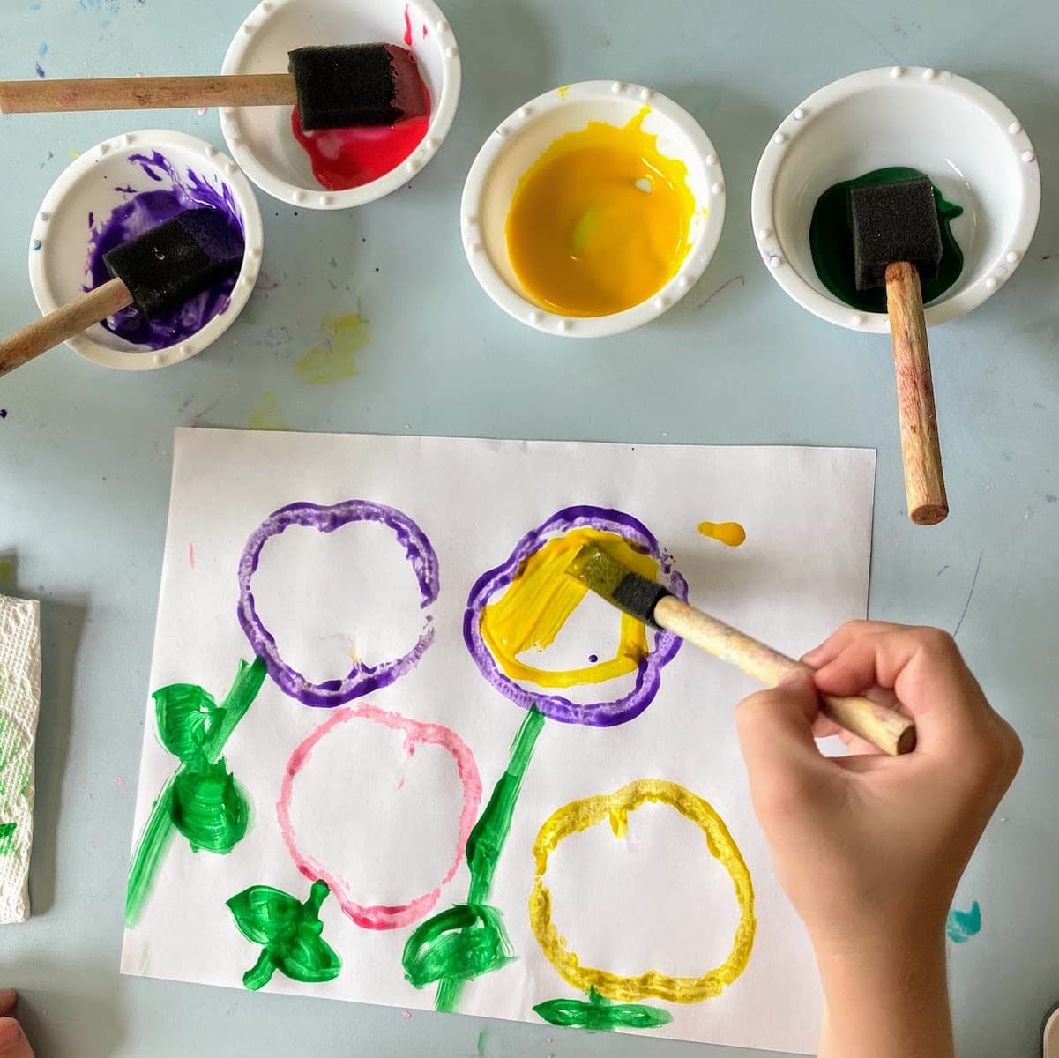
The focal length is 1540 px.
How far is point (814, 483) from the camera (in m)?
0.61
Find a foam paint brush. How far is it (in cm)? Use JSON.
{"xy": [732, 646], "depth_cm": 54.6}
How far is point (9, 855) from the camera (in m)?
0.65
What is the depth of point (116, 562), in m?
0.65
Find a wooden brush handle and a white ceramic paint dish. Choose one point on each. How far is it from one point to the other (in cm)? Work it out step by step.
Wooden brush handle: at (916, 398), depth: about 55.3 cm
White ceramic paint dish: at (907, 138), depth: about 60.2 cm
Gap in the image plane: about 10.6 cm
Depth gap = 60.2 - 55.3 = 4.9 cm
Total distance = sqrt(gap in the image plane^2 + depth gap^2) = sqrt(10.6^2 + 4.9^2) = 11.7 cm
